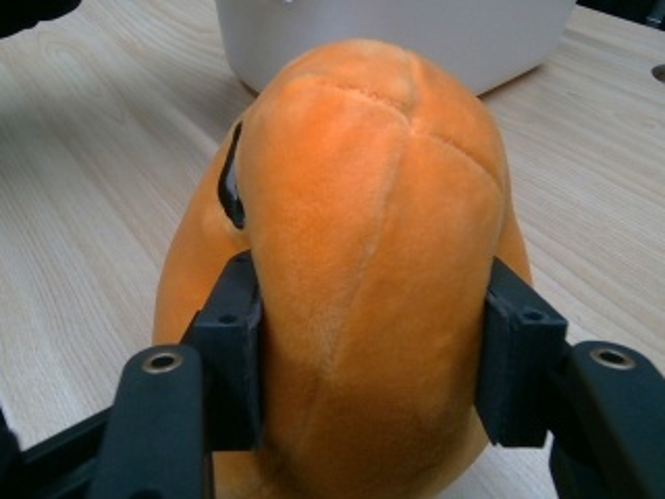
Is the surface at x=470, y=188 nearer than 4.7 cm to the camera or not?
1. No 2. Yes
1
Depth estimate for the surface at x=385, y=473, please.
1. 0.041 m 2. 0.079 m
2
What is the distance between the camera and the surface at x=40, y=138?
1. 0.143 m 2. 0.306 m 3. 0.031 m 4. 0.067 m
2
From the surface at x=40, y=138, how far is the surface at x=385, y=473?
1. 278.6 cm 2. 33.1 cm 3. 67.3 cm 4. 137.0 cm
2
